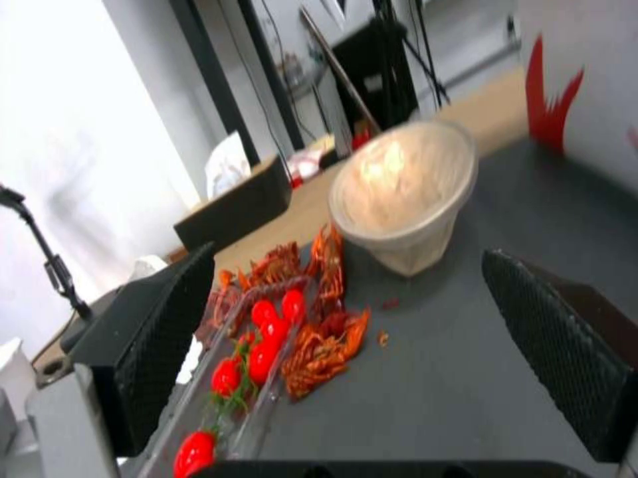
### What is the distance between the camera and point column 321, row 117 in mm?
1742

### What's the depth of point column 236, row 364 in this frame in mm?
318

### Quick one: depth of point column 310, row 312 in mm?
336

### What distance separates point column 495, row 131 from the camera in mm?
453

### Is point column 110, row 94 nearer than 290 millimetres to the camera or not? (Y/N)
N

